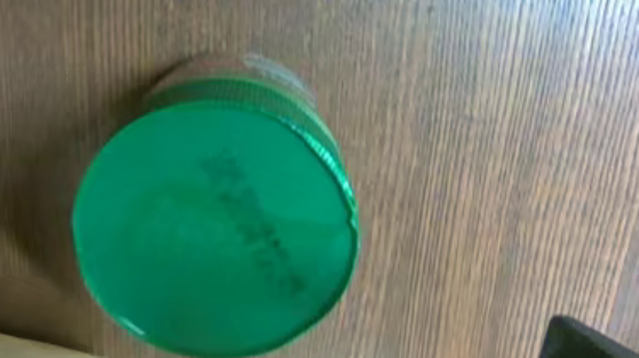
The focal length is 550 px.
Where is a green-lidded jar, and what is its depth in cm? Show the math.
Position in the image: (216, 214)
Edge pixels: (122, 127), (332, 305)
Size in pixels = √((332 - 122)² + (305 - 127)²) = 275 px
Physical size ≈ 6.4 cm
Depth = focal length × physical size / size in pixels = 550 × 6.4 / 275 = 12.8 cm
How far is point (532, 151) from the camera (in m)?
0.21
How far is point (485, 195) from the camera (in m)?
0.21
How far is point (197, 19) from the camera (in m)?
0.19
